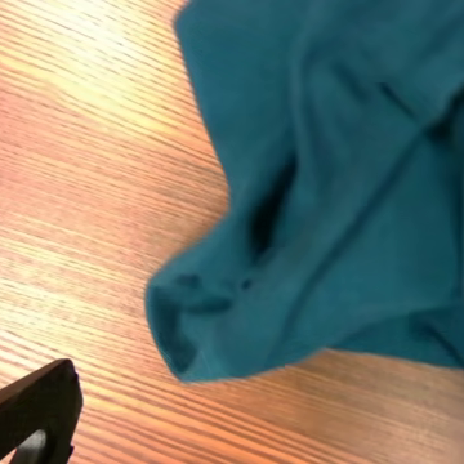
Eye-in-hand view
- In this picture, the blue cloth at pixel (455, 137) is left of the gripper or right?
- Right.
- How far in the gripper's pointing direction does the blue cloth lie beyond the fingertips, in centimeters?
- 12.1 cm.
